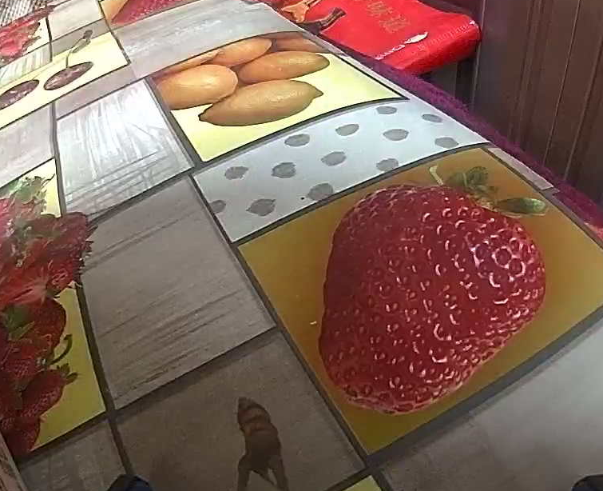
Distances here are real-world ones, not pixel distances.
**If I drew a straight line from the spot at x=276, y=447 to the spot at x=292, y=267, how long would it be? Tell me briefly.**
About 56mm.

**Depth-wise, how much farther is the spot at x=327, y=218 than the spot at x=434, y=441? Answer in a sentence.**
The spot at x=327, y=218 sits 55mm further back.

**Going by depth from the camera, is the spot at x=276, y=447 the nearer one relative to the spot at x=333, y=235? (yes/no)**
Yes.

